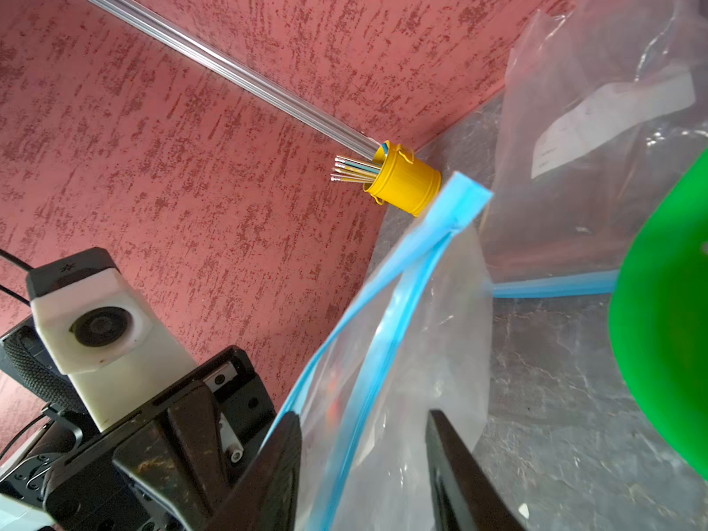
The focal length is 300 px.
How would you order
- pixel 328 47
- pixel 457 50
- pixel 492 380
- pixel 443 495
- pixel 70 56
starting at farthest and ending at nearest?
pixel 70 56
pixel 328 47
pixel 457 50
pixel 492 380
pixel 443 495

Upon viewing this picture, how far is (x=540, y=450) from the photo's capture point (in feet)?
0.78

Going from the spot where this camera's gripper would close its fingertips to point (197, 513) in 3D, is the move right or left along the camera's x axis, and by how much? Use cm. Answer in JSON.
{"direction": "left", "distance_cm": 6.5}

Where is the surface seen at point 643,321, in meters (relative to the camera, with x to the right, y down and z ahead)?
(0.127, 0.023, 0.126)

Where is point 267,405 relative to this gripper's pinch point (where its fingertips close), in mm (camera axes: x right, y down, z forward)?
(-62, 38, 108)

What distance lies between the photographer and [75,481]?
14.0cm

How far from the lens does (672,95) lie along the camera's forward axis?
230 mm

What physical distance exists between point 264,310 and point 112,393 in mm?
567

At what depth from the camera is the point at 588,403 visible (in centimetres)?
21.8

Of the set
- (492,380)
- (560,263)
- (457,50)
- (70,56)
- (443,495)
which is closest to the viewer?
(443,495)

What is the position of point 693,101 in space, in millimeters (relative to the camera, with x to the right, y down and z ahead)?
(259, -117, 216)

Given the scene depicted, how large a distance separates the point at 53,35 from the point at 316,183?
0.57 meters

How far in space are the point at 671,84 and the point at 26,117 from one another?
0.96m

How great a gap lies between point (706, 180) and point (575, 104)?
0.26 meters

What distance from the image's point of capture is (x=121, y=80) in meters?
0.63

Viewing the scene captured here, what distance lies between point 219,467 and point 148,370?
6.8 cm

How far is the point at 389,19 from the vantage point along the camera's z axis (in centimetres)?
45.0

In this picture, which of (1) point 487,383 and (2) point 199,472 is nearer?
(2) point 199,472

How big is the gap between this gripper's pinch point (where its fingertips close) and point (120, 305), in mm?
116

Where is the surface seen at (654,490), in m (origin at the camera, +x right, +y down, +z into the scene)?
(0.179, 0.125, 0.173)

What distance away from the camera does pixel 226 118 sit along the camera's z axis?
0.70 metres

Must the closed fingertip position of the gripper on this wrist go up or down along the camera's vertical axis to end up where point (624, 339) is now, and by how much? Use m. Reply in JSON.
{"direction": "up", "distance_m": 0.019}

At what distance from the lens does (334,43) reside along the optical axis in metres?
0.53

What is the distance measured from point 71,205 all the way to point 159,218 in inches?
5.86

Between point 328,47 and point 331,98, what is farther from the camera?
point 331,98

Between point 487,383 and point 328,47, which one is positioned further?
point 328,47

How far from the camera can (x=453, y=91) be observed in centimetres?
53.8
